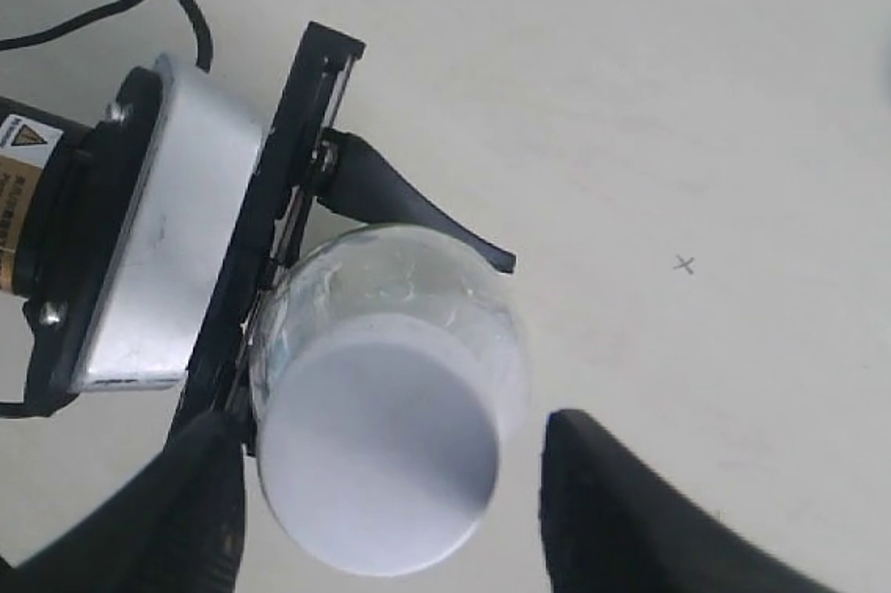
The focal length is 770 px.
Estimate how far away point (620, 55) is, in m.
0.341
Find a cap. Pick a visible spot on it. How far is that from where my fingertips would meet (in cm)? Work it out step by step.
Where the fingertips would meet: at (397, 472), depth ≈ 12.0 cm
Cap: at (381, 449), depth ≈ 12.3 cm
Ahead = object depth - fingertip depth = 12.3 - 12.0 = 0.3 cm
Right of the fingertips ≈ -0.2 cm
Down from the fingertips ≈ -0.3 cm
Straight-line distance = sqrt(ahead^2 + right^2 + down^2) = sqrt(0.3^2 + (-0.2)^2 + (-0.3)^2) = 0.5 cm
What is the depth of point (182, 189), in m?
0.169
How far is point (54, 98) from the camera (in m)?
0.388
